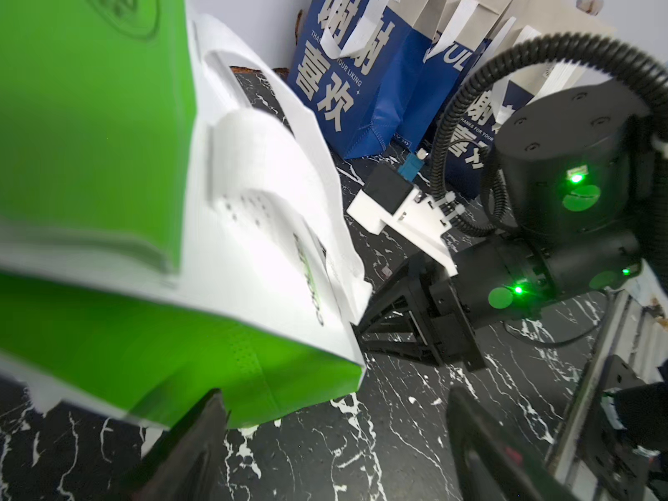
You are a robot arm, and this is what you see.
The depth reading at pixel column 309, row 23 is 43 cm.
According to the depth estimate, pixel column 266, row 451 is 23 cm from the camera.
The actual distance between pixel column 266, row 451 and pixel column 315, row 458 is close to 4 cm.
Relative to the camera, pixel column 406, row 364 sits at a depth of 31 cm.
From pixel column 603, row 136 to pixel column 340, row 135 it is 36 cm.
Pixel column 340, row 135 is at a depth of 44 cm.
